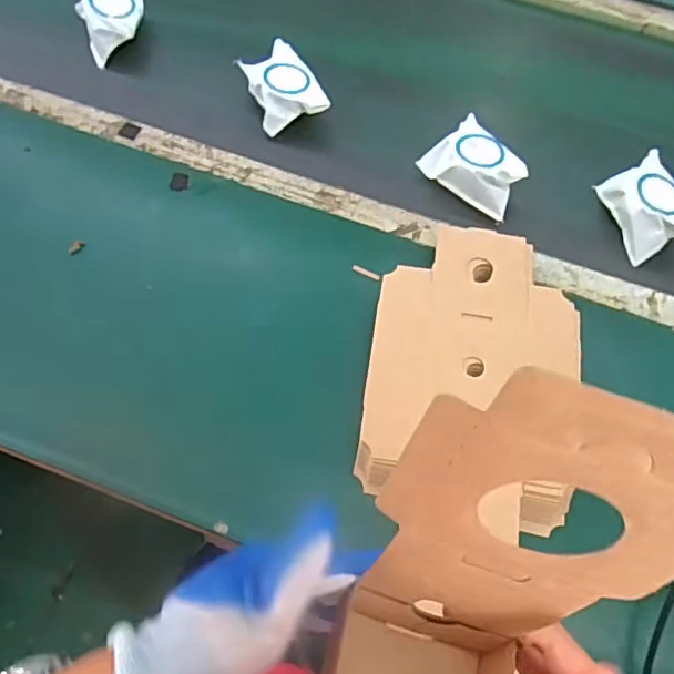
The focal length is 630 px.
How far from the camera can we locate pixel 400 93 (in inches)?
31.92

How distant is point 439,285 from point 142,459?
0.323 m

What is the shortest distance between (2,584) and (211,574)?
1.115 metres

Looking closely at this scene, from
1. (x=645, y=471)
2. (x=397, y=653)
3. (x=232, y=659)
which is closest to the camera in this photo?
(x=645, y=471)

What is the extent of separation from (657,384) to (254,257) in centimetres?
41.4

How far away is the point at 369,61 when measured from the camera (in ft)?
2.698

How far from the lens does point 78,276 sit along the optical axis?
25.20 inches

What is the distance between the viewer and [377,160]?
29.62 inches

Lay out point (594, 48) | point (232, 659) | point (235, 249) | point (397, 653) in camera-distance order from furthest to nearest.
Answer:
point (594, 48) → point (235, 249) → point (397, 653) → point (232, 659)

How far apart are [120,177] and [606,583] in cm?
62.9

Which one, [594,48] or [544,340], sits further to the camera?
[594,48]

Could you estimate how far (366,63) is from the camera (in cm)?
81.9

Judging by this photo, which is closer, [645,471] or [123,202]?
[645,471]

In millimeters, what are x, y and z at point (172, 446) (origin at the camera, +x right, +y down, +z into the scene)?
(-145, 96, 552)

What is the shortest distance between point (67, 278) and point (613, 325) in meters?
0.549

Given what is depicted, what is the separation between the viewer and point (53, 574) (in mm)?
1216

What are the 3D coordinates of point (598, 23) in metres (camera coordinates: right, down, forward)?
(0.363, -0.435, 0.872)

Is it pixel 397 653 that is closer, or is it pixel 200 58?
pixel 397 653

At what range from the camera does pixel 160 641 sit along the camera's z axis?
0.294 meters

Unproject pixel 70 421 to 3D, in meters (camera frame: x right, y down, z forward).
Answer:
(-0.236, 0.075, 0.555)

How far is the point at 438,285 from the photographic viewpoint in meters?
0.623

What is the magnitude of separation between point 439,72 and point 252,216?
359 millimetres

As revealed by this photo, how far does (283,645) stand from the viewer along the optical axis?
11.77 inches
